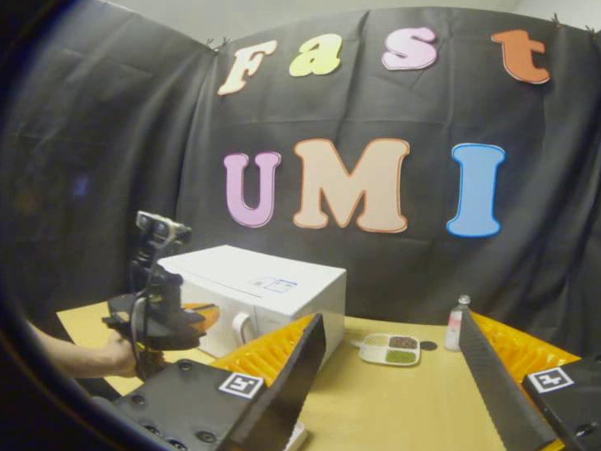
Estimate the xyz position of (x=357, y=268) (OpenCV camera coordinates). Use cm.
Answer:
(17.6, 15.7, 81.1)

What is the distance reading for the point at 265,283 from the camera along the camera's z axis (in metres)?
0.55

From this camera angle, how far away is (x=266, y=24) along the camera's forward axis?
101.8 cm

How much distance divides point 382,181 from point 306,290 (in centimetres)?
43.1

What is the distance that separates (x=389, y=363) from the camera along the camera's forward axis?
554mm

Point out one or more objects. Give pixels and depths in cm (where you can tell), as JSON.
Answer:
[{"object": "food tray", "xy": [390, 350], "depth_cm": 60.9}, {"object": "worktop", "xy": [388, 414]}, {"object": "bottle", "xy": [454, 324], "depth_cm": 56.5}]

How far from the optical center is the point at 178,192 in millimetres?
1226

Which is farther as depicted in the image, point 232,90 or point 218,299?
point 232,90

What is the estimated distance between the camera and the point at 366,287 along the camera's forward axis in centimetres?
80.7

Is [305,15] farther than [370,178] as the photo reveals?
Yes

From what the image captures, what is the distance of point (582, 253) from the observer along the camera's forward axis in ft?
1.53

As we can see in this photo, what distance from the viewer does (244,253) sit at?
780 mm

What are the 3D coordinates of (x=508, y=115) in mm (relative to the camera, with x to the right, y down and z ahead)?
(584, -374, 528)

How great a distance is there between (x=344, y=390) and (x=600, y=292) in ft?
2.61

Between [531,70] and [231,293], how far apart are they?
3.613 ft

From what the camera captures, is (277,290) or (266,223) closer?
(277,290)

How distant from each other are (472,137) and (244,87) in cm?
95.3

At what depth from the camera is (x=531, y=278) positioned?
569 millimetres
